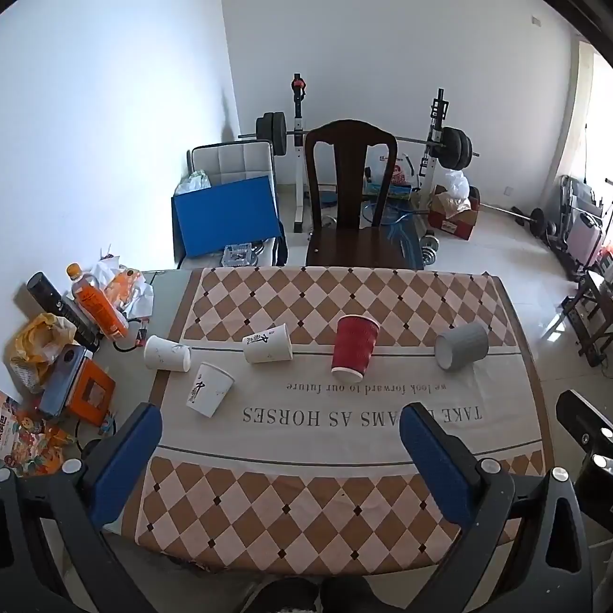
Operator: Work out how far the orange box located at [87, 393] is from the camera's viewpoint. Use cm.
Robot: 48.1 cm
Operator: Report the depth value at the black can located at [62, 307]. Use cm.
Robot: 50.9 cm
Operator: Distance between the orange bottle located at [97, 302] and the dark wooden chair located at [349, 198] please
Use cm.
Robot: 114.3 cm
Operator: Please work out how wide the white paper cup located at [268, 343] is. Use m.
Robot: 0.062 m
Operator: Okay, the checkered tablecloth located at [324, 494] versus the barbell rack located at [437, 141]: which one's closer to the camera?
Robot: The checkered tablecloth
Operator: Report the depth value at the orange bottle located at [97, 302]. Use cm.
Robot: 54.0 cm
